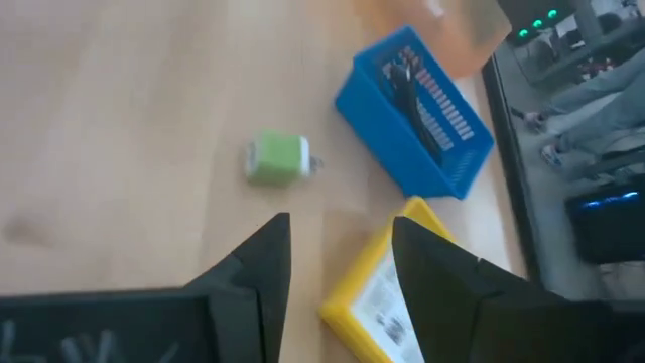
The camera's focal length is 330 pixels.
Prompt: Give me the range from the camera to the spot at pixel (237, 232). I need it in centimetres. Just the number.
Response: 22.5

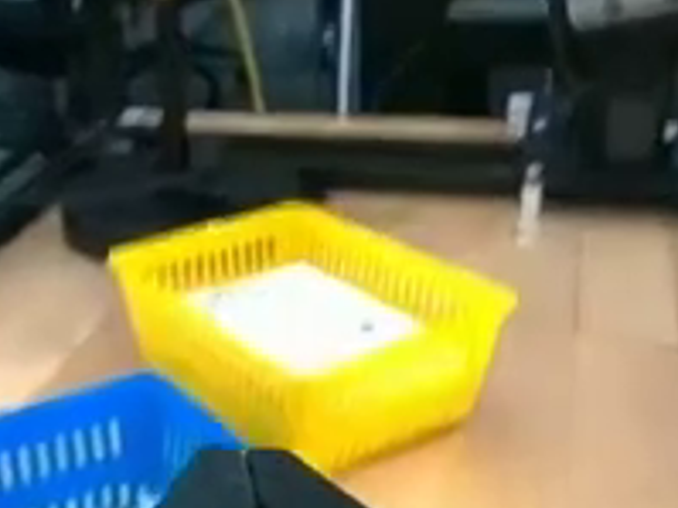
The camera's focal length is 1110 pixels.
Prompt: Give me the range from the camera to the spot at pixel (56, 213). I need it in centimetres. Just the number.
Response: 72.6

